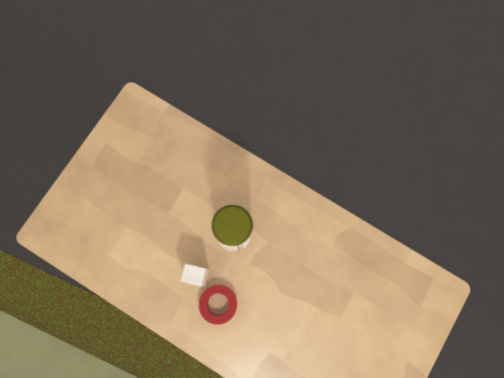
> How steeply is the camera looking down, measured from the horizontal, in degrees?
79°
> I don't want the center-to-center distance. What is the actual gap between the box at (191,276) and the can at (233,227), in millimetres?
39 millimeters
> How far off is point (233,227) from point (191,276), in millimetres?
107 millimeters
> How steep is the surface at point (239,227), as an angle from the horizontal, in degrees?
0°
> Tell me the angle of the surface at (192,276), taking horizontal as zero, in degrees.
0°
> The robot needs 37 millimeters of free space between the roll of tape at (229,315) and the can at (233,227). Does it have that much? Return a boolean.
true
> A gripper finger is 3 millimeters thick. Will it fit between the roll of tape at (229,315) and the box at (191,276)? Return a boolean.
true
